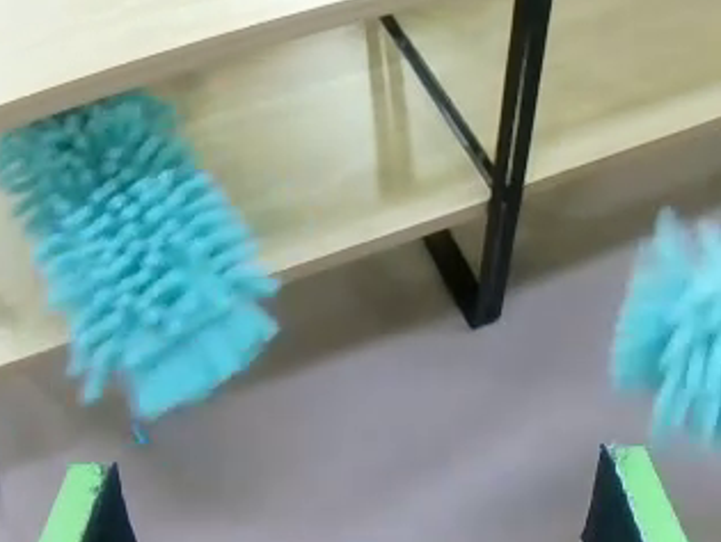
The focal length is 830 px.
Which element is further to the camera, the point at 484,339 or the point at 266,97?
the point at 484,339

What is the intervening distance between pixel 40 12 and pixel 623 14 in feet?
1.444

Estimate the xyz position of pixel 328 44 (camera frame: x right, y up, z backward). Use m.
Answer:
(-0.023, 0.166, -0.596)

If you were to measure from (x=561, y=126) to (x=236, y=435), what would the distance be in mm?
318

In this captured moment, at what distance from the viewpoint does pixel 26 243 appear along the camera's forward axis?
50.3cm

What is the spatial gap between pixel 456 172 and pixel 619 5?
0.726ft

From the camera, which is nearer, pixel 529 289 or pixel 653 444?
pixel 653 444

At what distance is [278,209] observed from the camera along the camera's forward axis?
0.508m

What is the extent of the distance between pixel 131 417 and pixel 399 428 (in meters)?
0.202

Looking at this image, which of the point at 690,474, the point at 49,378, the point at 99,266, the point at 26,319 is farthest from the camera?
the point at 49,378

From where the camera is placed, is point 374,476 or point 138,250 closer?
point 138,250

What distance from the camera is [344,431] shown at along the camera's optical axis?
1.964 ft

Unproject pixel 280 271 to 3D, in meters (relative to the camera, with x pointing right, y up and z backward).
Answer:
(-0.047, 0.000, -0.483)

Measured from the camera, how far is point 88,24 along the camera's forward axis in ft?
1.126

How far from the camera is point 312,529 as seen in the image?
0.559 metres

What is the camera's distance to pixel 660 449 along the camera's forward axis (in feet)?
1.902

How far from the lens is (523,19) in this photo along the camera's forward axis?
0.387m

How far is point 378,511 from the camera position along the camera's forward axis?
565 millimetres

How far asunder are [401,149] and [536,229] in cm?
20.4

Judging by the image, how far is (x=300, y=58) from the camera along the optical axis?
0.588 meters

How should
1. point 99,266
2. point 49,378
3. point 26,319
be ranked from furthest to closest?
point 49,378
point 26,319
point 99,266

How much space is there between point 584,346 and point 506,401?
79 mm

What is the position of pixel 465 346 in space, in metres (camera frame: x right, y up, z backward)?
(0.081, -0.058, -0.632)
